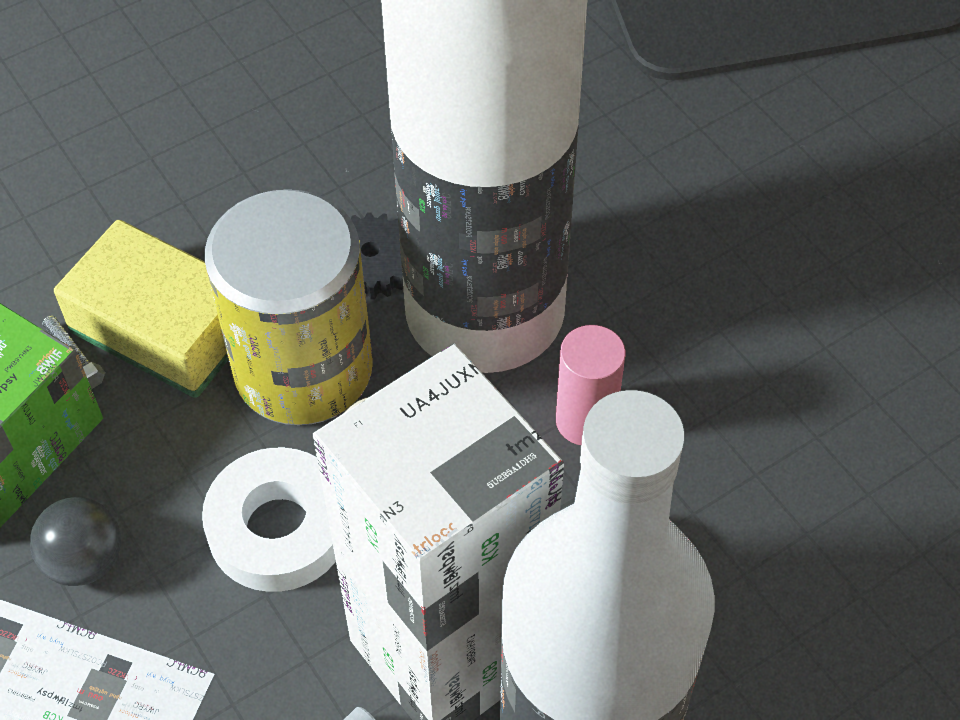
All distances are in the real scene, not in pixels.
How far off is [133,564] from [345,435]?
0.773 feet

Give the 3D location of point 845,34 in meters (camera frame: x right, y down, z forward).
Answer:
(0.224, -0.199, 0.958)

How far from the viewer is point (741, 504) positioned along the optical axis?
31.18 inches

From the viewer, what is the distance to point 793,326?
852 millimetres

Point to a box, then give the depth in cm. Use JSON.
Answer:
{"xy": [433, 528], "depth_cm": 56.5}

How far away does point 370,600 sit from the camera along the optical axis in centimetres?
66.3

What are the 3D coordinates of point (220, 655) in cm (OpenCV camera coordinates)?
(-12.4, 14.1, 74.8)

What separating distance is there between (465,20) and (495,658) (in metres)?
0.274

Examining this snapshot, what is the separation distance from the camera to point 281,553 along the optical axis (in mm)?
757

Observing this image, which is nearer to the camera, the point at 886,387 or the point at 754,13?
the point at 886,387

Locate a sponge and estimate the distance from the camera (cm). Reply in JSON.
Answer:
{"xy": [146, 307], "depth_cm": 81.2}

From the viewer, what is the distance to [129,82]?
95.2cm

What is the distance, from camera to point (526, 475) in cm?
57.7

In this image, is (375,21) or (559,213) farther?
(375,21)

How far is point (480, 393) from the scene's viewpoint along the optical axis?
596mm

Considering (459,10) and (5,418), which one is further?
(5,418)

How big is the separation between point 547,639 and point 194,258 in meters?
0.370

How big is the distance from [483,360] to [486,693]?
7.42 inches

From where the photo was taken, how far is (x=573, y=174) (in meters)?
0.750
